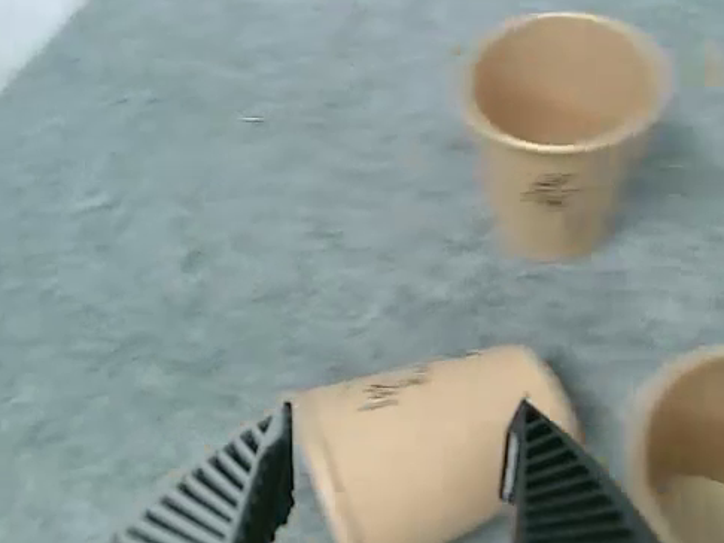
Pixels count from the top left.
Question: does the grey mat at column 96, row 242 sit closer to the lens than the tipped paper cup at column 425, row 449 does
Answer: Nope.

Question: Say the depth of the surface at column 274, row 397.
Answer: 30 cm.

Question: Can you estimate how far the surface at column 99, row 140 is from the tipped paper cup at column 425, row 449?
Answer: 29 cm.

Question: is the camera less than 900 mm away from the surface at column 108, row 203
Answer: Yep.

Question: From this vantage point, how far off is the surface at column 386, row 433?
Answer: 21 cm.

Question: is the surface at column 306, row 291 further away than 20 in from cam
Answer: Nope.

